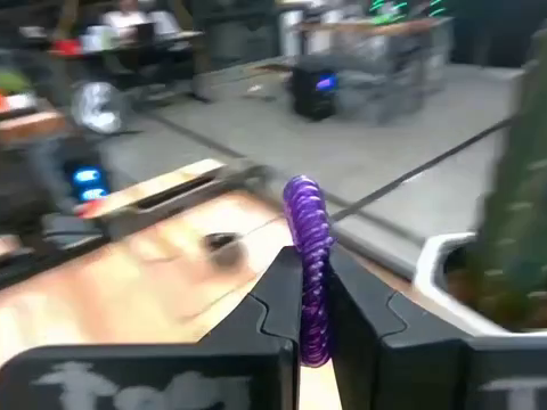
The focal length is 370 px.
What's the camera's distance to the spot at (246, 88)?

4994 mm

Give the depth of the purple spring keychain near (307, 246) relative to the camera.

102 mm

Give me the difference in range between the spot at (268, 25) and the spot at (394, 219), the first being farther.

2815 mm

